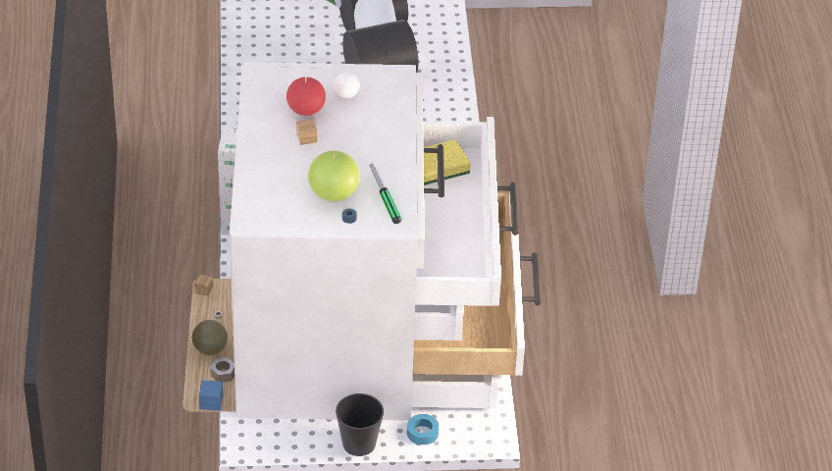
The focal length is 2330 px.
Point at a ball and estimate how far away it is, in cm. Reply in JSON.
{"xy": [209, 337], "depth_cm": 406.8}
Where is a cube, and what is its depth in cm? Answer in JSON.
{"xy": [203, 285], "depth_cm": 420.2}
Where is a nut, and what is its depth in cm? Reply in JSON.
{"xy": [223, 365], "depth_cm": 408.2}
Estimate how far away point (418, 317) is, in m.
3.87
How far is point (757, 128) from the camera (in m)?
5.98
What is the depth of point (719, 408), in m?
5.27
